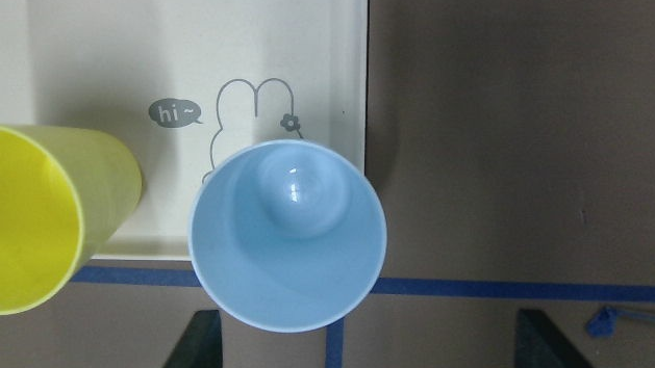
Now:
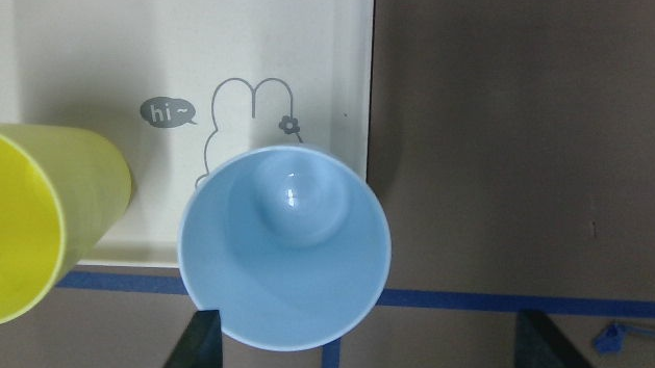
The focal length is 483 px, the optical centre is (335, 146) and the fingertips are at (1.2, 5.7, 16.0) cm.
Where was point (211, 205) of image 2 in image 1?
[218, 198]
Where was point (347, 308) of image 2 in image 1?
[346, 291]
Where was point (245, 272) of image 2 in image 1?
[251, 262]
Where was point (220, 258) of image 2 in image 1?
[227, 248]
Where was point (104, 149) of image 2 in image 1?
[116, 148]
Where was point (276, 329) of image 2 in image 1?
[280, 311]
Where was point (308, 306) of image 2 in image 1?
[310, 292]
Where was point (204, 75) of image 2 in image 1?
[209, 77]
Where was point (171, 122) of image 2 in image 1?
[178, 122]
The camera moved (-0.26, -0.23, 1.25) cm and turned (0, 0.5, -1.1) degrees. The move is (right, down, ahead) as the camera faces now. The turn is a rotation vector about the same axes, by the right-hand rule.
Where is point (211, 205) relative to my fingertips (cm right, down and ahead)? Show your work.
Match in image 1: (218, 198)
Lens distortion: small
With the camera's turn undone = (218, 198) rotated by (0, -0.5, 1.1) degrees = (213, 196)
Shift in y = 196 − 205 = -9 px, too small to triangulate
Depth by eye ≈ 19.9 cm
Right of the camera = (x − centre x) × depth ÷ focal length = (211 − 335) × 19.9 ÷ 483 = -5.1 cm
Down from the camera = (y − centre y) × depth ÷ focal length = (205 − 146) × 19.9 ÷ 483 = 2.4 cm
Offset = (right, down, depth) − fingertips = (-5.1, 2.4, 19.9) − (1.2, 5.7, 16.0) = (-6.3, -3.3, 3.9) cm
Between the fingers? no
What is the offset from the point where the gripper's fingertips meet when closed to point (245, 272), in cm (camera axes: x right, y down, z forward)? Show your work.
Match in image 1: (251, 262)
Lens distortion: small, but the point shifts too little to triangulate reliably
Depth by eye ≈ 21.4 cm
Right of the camera = (x − centre x) × depth ÷ focal length = (245 − 335) × 21.4 ÷ 483 = -4.0 cm
Down from the camera = (y − centre y) × depth ÷ focal length = (272 − 146) × 21.4 ÷ 483 = 5.6 cm
Offset = (right, down, depth) − fingertips = (-4.0, 5.6, 21.4) − (1.2, 5.7, 16.0) = (-5.2, -0.1, 5.4) cm
Between the fingers? no
